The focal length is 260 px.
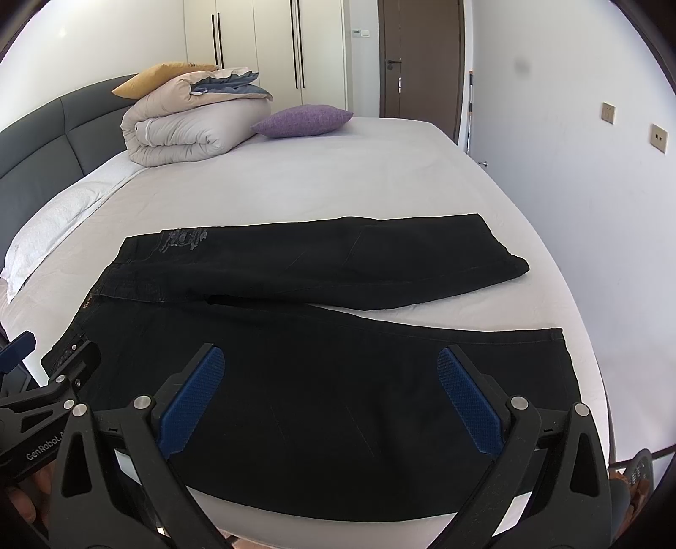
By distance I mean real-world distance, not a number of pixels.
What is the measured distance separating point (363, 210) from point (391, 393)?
384mm

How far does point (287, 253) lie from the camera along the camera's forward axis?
424mm

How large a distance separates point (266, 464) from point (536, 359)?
0.40 m

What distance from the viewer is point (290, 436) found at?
247mm

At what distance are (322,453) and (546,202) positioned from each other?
173.7 centimetres

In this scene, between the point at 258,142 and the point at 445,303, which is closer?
the point at 445,303

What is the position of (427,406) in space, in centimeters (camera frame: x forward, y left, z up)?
(26.8, -11.2, -15.9)

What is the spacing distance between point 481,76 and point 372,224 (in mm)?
2756

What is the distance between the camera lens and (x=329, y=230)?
0.47m

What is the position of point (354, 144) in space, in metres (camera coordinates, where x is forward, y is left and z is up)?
(0.930, -0.083, 0.501)

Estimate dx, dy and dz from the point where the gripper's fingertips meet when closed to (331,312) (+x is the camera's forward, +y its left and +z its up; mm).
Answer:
(247, 3, -21)

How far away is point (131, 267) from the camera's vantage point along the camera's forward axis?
17.85 inches

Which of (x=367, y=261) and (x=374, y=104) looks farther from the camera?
(x=374, y=104)

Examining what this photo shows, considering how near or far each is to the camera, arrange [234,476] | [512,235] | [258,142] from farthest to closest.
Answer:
[258,142]
[512,235]
[234,476]

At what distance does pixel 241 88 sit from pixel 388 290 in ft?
5.17

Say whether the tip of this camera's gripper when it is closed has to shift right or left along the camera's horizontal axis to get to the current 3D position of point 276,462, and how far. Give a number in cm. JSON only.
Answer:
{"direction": "left", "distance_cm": 6.2}

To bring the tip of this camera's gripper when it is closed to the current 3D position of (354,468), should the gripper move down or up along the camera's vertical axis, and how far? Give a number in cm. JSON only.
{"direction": "down", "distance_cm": 17.0}

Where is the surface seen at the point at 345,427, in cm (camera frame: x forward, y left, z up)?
(25.6, -1.4, -17.4)

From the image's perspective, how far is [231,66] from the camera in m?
2.14

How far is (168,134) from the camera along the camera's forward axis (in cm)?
108.0

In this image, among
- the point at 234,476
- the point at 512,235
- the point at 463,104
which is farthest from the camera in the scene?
the point at 463,104

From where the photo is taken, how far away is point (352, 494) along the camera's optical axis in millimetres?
194

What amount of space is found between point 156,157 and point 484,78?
2.94 metres

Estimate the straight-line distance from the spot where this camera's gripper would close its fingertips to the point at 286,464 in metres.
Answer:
0.20

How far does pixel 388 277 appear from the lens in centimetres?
40.6

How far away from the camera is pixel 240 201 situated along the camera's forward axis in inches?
24.69

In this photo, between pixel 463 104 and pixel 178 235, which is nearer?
pixel 178 235
